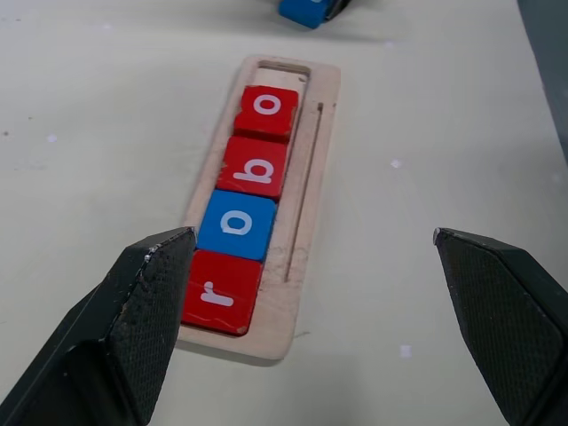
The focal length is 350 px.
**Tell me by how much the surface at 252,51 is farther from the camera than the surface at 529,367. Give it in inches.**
5.9

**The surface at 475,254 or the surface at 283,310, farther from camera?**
surface at 283,310

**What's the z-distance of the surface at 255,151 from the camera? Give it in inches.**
6.9

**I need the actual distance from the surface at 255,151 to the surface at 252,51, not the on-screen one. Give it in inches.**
3.0

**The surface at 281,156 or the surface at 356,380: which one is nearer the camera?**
surface at 356,380

